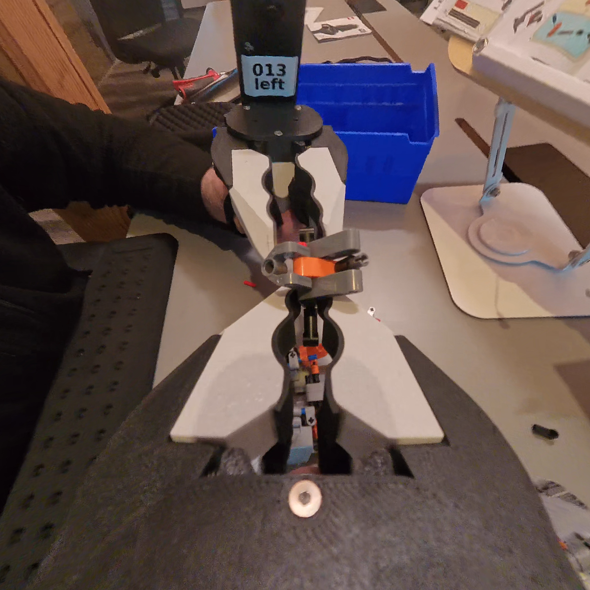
Depth-wise, of the spot at pixel (x=552, y=386) and the spot at pixel (x=192, y=28), the nearer is the spot at pixel (x=552, y=386).
The distance between the lens and the spot at pixel (x=491, y=294) is 11.8 inches.
Looking through the camera, the grey table near (x=460, y=370) is about 10.2 inches away.
From where the picture was taken, the spot at pixel (x=92, y=291) is about 13.7 inches away.
The difference in camera distance, the spot at pixel (x=5, y=149) minus the spot at pixel (x=517, y=355), is 1.6 inches.
The depth of the spot at pixel (x=560, y=416) is 8.9 inches.
